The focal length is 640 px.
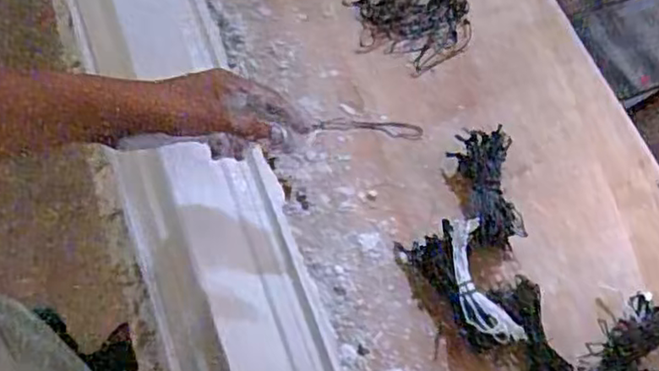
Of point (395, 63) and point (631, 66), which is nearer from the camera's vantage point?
point (395, 63)

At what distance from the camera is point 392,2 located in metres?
0.822

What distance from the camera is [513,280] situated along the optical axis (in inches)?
25.93

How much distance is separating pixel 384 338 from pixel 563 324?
0.599ft

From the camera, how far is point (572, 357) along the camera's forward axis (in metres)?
0.606

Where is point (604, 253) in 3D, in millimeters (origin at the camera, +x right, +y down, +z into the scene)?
(291, 73, 662)

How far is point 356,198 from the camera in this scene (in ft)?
2.325

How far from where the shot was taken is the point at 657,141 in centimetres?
165.5

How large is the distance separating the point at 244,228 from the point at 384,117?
0.730 ft

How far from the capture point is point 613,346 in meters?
0.594

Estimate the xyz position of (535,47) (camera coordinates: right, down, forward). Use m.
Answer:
(0.246, -0.165, 0.748)

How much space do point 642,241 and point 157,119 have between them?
508mm

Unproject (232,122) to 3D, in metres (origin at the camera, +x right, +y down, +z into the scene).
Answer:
(-0.076, -0.051, 0.519)

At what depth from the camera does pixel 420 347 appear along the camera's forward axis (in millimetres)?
640

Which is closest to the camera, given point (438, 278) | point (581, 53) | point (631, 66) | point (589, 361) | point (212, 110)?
point (212, 110)

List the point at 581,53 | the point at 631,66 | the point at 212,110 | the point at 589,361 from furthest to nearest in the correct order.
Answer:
1. the point at 631,66
2. the point at 581,53
3. the point at 589,361
4. the point at 212,110

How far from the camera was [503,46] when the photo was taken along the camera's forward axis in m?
0.770

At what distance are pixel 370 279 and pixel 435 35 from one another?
0.327 metres

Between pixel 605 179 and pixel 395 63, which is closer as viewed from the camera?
pixel 605 179

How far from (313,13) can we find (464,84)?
0.711 ft

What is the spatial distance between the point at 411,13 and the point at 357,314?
0.396 meters

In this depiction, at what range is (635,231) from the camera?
0.671m

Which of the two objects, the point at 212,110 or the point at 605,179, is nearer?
the point at 212,110
